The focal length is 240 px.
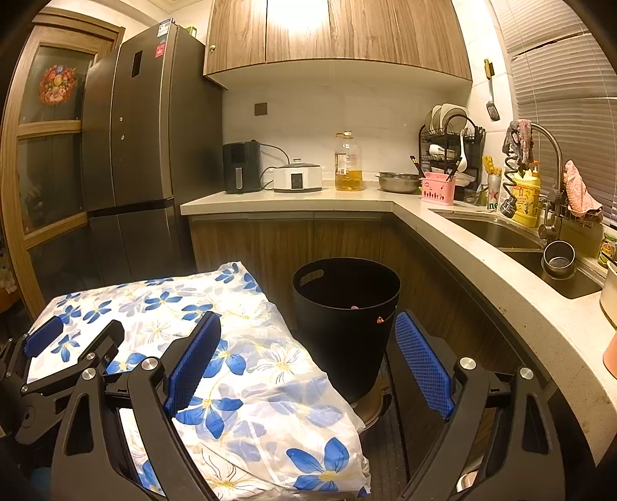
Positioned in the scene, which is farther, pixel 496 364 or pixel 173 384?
pixel 496 364

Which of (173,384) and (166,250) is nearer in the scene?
(173,384)

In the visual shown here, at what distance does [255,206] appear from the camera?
3.261 ft

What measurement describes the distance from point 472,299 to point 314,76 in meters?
1.437

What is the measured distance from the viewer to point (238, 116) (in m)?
1.359

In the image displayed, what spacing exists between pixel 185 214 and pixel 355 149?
94.2cm

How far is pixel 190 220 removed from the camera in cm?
105.2

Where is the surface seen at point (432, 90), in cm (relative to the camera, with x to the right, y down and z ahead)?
(84.5, -109.5, 117.1)

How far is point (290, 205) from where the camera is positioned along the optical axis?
98.1 cm

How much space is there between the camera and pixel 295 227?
40.46 inches

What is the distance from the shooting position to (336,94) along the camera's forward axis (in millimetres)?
1272

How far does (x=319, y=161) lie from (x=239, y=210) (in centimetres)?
68.8

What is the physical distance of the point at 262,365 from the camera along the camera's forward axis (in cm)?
34.6

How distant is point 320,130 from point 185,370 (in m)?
1.529

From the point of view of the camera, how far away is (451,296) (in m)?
0.473

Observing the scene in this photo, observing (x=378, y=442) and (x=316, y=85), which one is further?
(x=316, y=85)

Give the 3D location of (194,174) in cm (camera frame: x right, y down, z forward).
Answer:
(-59.7, -41.0, 111.8)
